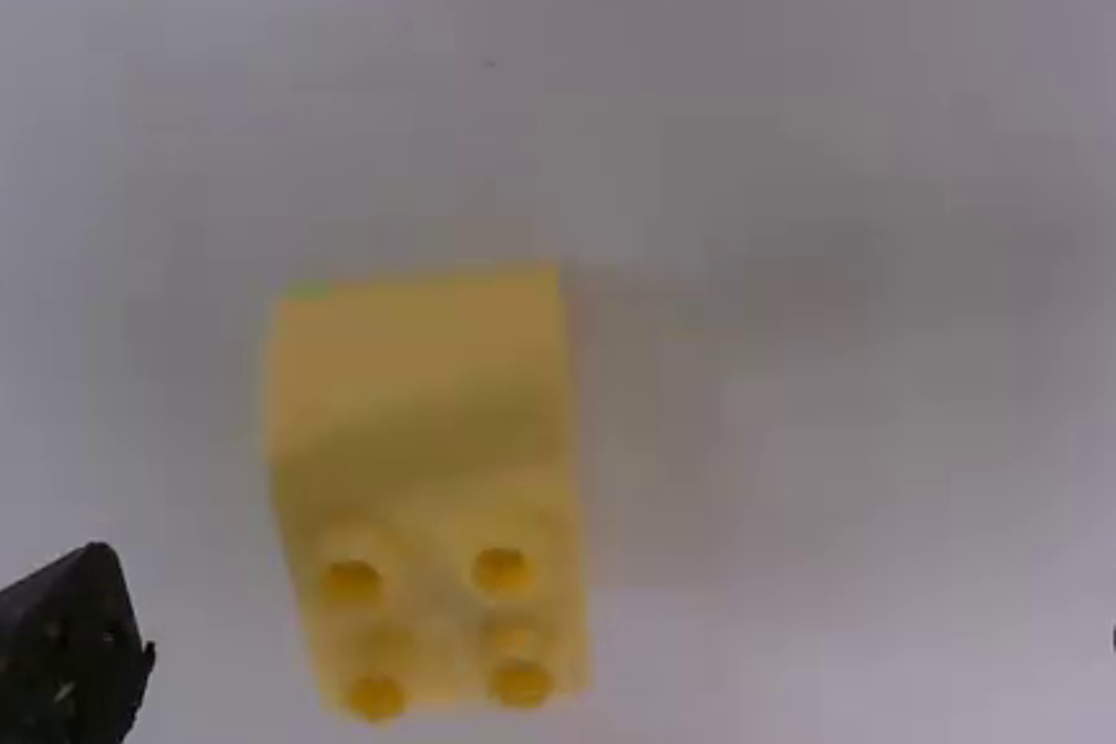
Question: Before I do anything, I need to know how wide the yellow block at (419, 479) is.
Answer: 3 centimeters

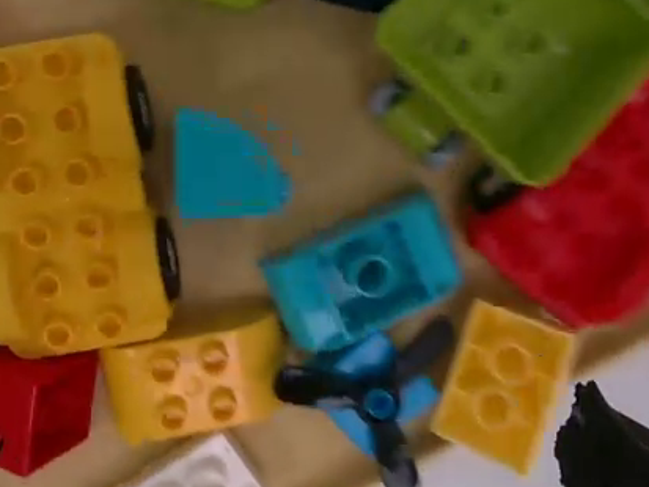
Question: Before I do anything, I need to know how wide the yellow-orange curved block at (194, 379) is.
Answer: 4 centimeters

